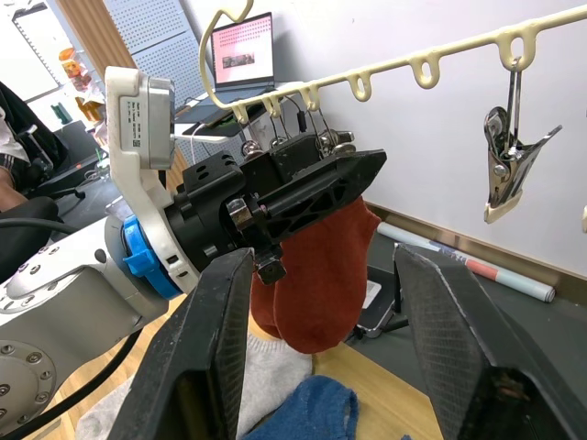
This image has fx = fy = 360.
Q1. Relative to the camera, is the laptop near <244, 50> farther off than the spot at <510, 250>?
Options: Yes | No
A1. Yes

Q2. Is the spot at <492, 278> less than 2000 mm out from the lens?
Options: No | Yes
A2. Yes

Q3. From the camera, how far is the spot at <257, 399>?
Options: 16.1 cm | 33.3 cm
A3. 33.3 cm

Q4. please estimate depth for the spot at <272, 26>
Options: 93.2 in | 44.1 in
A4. 44.1 in

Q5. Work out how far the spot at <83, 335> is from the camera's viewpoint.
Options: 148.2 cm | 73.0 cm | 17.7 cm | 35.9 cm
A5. 17.7 cm

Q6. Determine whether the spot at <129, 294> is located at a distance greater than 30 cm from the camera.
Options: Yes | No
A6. No

